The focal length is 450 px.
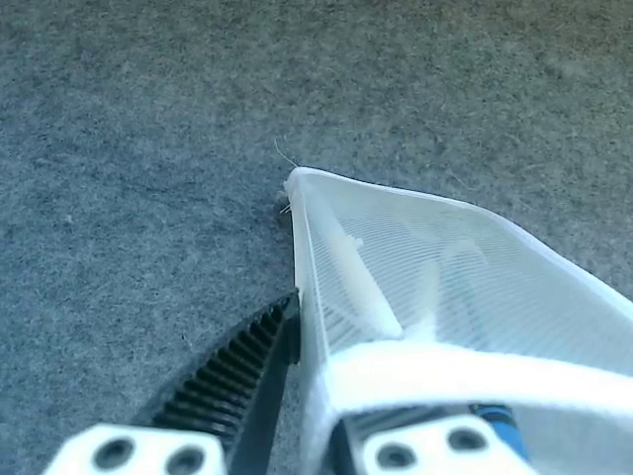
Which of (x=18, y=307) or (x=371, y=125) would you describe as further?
(x=371, y=125)

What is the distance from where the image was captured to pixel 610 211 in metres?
0.299

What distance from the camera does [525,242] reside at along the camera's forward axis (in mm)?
279

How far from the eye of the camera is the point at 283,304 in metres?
0.136

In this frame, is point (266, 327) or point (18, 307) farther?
point (18, 307)

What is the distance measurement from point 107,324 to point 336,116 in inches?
7.55

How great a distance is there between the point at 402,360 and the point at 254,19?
0.963 feet

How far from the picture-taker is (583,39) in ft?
1.129

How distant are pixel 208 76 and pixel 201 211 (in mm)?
98

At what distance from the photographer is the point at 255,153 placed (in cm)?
29.0

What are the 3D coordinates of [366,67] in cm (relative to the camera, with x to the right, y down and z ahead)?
(3.5, -11.9, 31.8)

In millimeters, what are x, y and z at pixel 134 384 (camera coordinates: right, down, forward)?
(-99, 80, 243)

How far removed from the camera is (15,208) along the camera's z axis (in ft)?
0.882

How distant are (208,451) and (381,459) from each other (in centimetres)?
2.9

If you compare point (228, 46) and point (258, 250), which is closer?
point (258, 250)

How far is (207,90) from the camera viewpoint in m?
0.302

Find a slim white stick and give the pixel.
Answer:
(361, 282)

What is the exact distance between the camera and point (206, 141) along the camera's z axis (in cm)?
29.0
